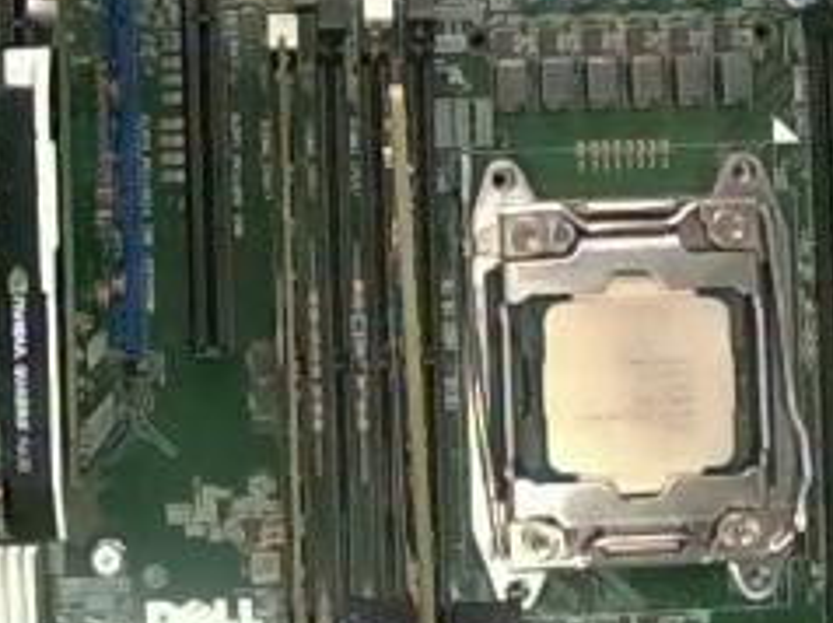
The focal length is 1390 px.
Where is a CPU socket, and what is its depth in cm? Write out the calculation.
Pixel: (635, 411)
Edges: (631, 200), (642, 561)
Span in the image = √((642 - 631)² + (561 - 200)²) = 361 px
Real span ≈ 8.2 cm
Depth = focal length · real span / span in the image = 1390 · 8.2 / 361 = 31.6 cm
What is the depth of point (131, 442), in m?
0.32
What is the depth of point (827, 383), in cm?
32.0
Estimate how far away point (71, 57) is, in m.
0.25
